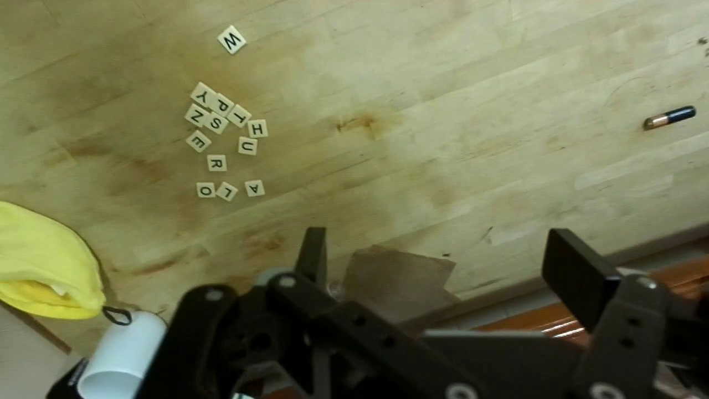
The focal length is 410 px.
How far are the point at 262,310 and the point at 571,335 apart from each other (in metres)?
0.575

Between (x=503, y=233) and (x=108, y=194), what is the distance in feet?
1.596

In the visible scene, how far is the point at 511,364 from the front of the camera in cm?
8.6

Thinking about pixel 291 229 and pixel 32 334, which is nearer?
pixel 291 229

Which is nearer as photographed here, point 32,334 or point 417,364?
point 417,364

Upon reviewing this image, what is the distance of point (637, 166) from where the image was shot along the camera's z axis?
510mm

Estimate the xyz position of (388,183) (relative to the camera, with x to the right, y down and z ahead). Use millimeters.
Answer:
(37, -21, 483)

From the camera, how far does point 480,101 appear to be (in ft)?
1.436

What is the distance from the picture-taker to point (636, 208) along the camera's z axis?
54.9 centimetres

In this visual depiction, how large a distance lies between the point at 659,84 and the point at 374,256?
0.384 metres

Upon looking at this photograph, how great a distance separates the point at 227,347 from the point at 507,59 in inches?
16.04

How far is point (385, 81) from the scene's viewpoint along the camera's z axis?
0.415 meters

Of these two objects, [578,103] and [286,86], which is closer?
[286,86]

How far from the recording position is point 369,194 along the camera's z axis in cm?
48.8

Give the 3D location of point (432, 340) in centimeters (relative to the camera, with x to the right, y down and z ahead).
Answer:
(1.8, 3.3, 9.7)

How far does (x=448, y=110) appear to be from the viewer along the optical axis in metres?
0.439

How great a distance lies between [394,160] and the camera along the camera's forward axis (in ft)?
1.527
